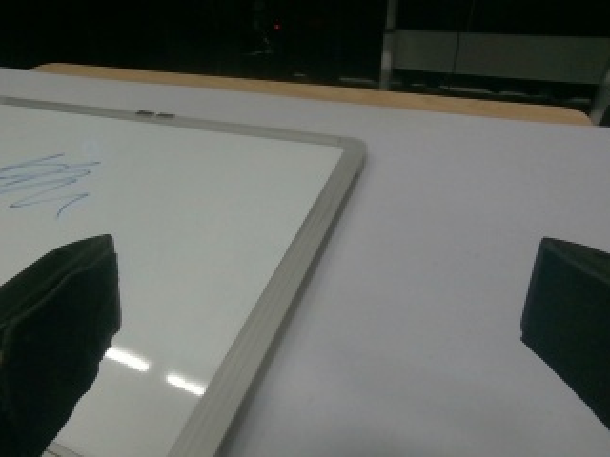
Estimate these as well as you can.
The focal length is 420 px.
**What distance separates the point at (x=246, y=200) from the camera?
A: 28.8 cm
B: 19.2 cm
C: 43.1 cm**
A: 28.8 cm

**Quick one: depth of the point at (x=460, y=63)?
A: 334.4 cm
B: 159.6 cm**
B: 159.6 cm

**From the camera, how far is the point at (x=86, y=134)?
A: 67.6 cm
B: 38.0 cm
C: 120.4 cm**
B: 38.0 cm

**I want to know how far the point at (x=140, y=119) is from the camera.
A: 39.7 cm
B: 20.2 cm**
A: 39.7 cm

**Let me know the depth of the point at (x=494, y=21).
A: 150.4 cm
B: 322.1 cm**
A: 150.4 cm

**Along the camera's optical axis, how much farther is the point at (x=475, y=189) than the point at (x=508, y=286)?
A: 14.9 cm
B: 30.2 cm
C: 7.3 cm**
C: 7.3 cm

